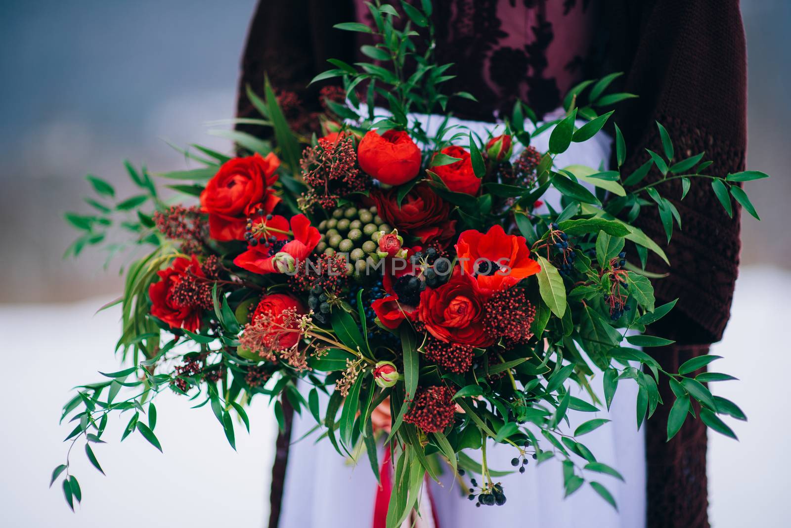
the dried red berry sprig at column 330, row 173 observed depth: 45.8 centimetres.
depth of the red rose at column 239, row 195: 47.7 centimetres.
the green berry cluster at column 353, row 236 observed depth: 44.6 centimetres.
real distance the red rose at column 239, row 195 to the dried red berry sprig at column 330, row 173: 8.3 centimetres.
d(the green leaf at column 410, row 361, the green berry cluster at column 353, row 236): 10.7 centimetres.
